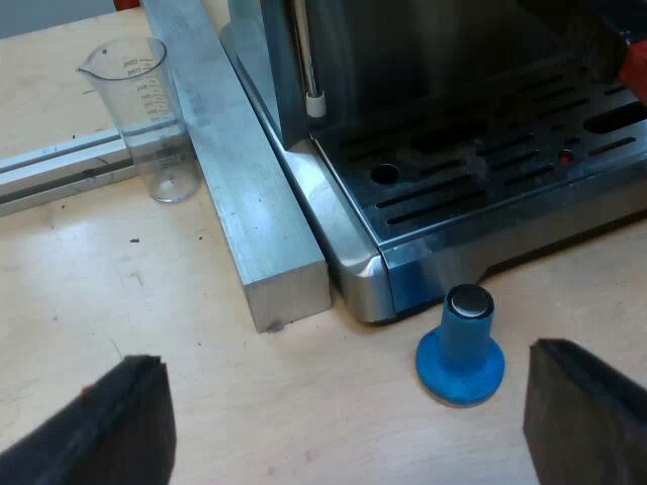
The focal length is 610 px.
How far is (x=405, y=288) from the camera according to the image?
365mm

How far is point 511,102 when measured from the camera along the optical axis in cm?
43.3

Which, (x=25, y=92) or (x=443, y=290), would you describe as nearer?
(x=443, y=290)

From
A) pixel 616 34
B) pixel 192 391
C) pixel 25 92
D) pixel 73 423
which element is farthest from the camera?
pixel 25 92

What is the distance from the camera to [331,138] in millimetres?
420

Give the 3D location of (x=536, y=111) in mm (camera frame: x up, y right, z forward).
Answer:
(101, 141, 425)

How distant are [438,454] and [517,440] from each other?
0.04 metres

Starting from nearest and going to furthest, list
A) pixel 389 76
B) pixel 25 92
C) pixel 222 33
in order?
pixel 389 76 < pixel 222 33 < pixel 25 92

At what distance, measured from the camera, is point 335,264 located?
14.36 inches

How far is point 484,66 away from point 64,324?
0.34m

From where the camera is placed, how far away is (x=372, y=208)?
14.79 inches

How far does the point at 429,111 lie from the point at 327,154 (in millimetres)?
82

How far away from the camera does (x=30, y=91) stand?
58.5 cm

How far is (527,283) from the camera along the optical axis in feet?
1.32

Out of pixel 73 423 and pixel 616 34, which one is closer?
pixel 73 423

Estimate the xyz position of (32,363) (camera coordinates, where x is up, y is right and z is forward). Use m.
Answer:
(-0.067, -0.189, 0.391)

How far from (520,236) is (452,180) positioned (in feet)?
0.18

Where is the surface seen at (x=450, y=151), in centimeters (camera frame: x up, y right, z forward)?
(7.1, 7.8, 40.5)

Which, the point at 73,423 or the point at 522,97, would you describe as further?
the point at 522,97

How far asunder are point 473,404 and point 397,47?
230mm

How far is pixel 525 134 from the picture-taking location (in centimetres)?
41.0

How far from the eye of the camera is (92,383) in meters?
0.38

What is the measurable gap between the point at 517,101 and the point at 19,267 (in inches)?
14.69
